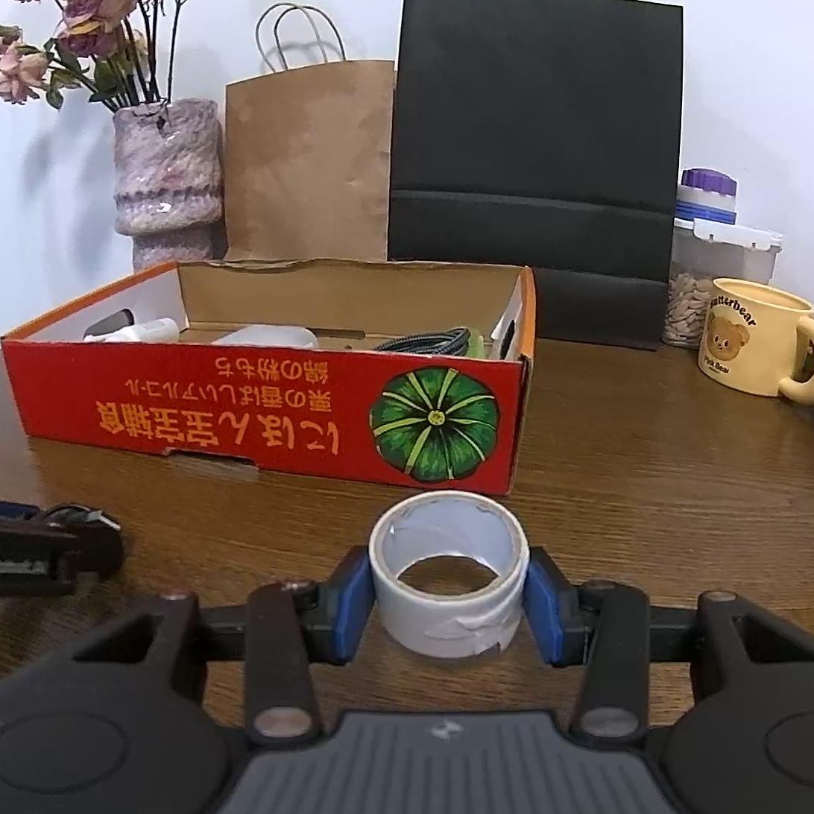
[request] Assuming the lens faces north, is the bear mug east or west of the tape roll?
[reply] east
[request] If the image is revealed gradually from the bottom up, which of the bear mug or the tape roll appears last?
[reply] the bear mug
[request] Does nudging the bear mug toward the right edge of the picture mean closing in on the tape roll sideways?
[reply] no
